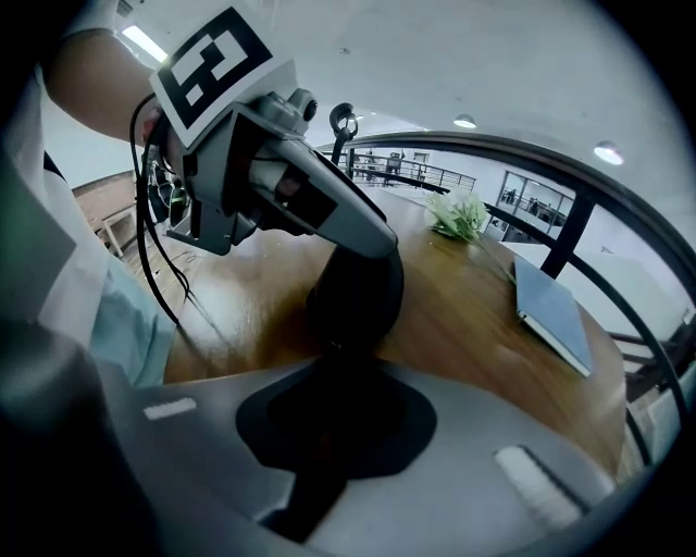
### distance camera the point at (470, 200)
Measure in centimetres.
26.8 centimetres

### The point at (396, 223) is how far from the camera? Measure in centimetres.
34.4 centimetres

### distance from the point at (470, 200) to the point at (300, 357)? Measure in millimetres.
385 millimetres

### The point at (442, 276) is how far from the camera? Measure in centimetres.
19.9 centimetres

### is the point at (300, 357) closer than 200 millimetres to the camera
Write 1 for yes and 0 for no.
1

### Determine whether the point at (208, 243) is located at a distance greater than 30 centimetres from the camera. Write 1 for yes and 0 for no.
0

